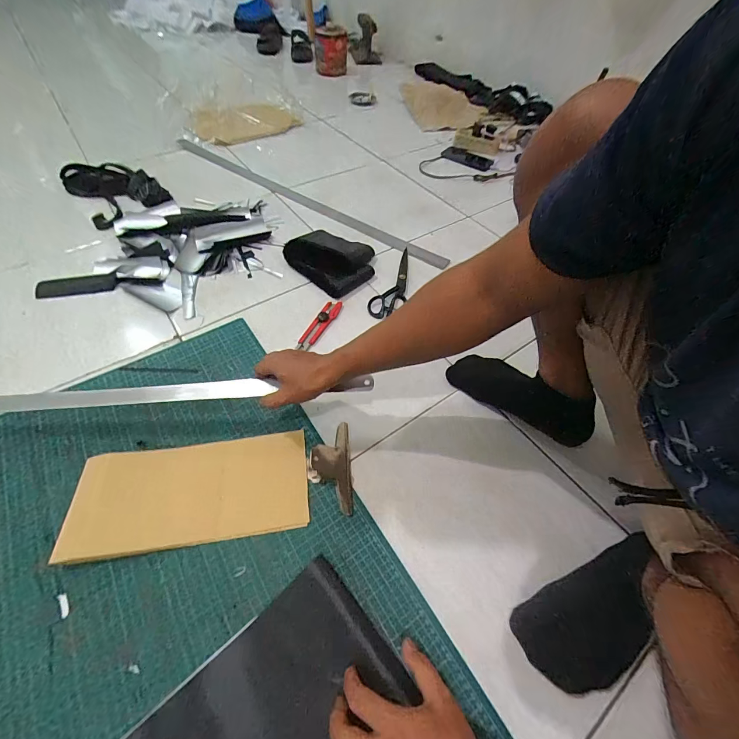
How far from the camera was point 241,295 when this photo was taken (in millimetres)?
750

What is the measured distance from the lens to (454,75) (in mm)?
1808

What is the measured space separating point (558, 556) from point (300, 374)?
419 mm

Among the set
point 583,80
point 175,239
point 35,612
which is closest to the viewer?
point 35,612

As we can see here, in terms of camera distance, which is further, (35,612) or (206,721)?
(35,612)

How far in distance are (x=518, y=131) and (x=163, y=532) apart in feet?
5.403

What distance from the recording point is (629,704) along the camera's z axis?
37.7cm

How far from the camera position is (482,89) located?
1471mm

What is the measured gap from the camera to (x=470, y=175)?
43.31 inches

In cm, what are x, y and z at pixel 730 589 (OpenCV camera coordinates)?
(23.0, 14.0, 21.7)

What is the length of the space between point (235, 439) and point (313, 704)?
13.54 inches

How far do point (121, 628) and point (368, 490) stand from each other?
0.334m

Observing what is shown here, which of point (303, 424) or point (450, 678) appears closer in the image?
point (450, 678)

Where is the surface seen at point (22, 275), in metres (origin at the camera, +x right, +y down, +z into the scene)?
(-0.743, -0.202, 0.731)

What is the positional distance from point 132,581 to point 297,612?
0.698 feet

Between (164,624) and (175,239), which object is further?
(175,239)

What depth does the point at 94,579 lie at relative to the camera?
427mm

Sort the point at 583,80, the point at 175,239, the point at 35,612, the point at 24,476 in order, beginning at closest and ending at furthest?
the point at 35,612 → the point at 24,476 → the point at 175,239 → the point at 583,80

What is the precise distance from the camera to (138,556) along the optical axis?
442mm

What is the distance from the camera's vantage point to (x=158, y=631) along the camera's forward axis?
15.76 inches

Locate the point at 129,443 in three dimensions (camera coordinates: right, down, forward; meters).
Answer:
(-0.372, 0.114, 0.530)

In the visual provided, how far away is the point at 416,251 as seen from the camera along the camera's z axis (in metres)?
0.860

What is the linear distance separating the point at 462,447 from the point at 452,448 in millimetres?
15
